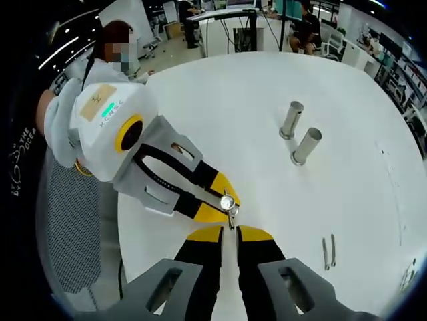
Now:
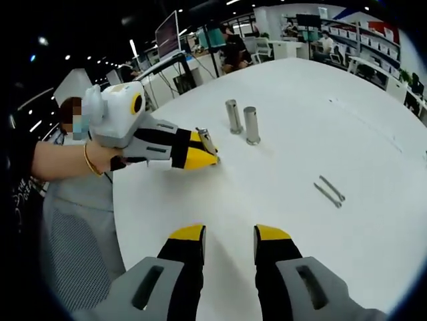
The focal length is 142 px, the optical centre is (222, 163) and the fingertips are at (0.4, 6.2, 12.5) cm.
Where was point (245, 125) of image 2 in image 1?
[300, 143]
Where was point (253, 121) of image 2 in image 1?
[311, 147]
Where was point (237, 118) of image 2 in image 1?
[294, 124]
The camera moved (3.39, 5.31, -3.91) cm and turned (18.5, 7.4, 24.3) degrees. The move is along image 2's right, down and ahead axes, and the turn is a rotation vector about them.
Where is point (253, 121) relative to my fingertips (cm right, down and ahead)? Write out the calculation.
Match in image 1: (311, 147)
Lens distortion: too large to triangulate
Depth by eye ≈ 20.4 cm
Right of the camera ≈ 4.7 cm
Down from the camera ≈ -6.3 cm
From the fingertips = (right, down, depth) - fingertips = (4.7, -6.3, 20.4) - (0.4, 6.2, 12.5) = (4.3, -12.5, 7.9) cm
Between the fingers? no
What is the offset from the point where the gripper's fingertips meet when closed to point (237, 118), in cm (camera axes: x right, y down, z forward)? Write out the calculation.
Match in image 1: (294, 124)
Lens distortion: too large to triangulate
Depth by eye ≈ 24.8 cm
Right of the camera ≈ 2.8 cm
Down from the camera ≈ -8.1 cm
From the fingertips = (right, down, depth) - fingertips = (2.8, -8.1, 24.8) - (0.4, 6.2, 12.5) = (2.4, -14.3, 12.3) cm
Between the fingers? no
